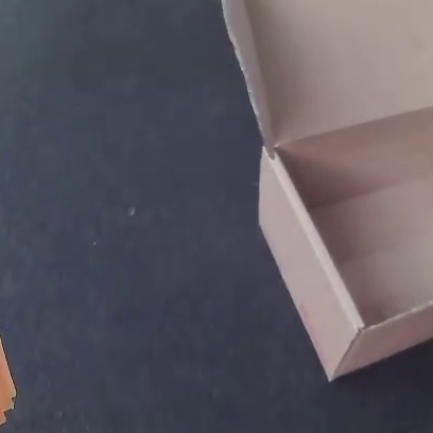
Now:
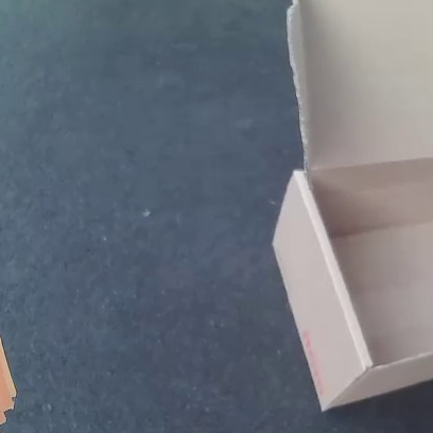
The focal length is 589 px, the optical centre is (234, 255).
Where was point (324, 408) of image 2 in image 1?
[330, 377]
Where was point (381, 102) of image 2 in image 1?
[340, 67]
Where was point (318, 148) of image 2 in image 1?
[283, 121]
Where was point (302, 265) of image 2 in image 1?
[287, 239]
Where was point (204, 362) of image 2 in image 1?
[205, 348]
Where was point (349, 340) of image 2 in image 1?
[338, 305]
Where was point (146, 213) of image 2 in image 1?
[131, 212]
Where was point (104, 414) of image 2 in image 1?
[114, 413]
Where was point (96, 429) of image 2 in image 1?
[108, 428]
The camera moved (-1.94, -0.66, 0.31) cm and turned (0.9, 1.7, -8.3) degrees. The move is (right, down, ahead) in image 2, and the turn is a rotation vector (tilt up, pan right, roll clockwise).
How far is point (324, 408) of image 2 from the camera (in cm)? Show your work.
Match in image 1: (330, 377)
Lens distortion: too large to triangulate
Depth ≈ 36.1 cm
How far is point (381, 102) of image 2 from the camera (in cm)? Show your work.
Match in image 1: (340, 67)
Lens distortion: too large to triangulate
Depth ≈ 33.3 cm
